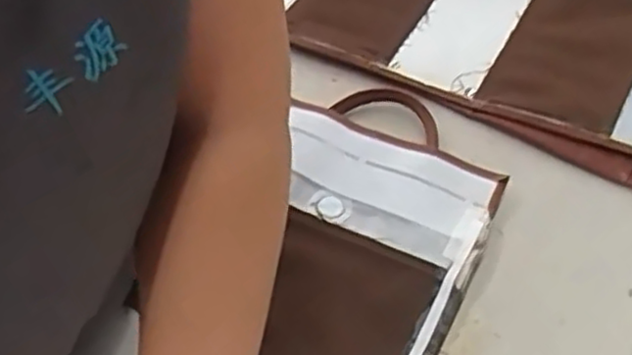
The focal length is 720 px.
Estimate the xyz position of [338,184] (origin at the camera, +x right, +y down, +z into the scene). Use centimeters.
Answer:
(1.9, 0.6, 57.8)

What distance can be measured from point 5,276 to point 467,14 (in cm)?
53.2

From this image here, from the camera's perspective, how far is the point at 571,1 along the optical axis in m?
0.708

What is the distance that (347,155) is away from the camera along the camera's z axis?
1.937 ft

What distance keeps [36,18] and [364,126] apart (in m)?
0.412

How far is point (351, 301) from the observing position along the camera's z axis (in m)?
0.516

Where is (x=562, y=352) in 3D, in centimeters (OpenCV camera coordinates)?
(17.4, 12.3, 48.1)

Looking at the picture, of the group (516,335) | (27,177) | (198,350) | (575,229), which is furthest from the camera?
(575,229)

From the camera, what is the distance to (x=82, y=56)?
249mm

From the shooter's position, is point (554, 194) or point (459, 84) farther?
point (459, 84)

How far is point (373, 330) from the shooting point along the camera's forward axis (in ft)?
1.642

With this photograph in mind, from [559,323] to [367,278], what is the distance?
0.474 ft

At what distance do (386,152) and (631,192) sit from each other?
0.673ft

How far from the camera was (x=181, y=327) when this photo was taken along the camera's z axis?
1.205 feet

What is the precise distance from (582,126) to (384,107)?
172 millimetres

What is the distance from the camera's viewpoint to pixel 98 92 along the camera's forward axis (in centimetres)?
26.2

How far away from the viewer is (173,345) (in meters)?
0.368

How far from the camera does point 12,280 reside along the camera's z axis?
0.288 m

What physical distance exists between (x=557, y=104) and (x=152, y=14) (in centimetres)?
45.5

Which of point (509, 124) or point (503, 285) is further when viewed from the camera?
point (509, 124)

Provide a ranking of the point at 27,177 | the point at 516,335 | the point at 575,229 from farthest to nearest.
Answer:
1. the point at 575,229
2. the point at 516,335
3. the point at 27,177

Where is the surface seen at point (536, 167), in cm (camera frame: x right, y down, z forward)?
(18.5, -0.9, 58.2)

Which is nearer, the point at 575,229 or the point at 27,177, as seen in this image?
the point at 27,177
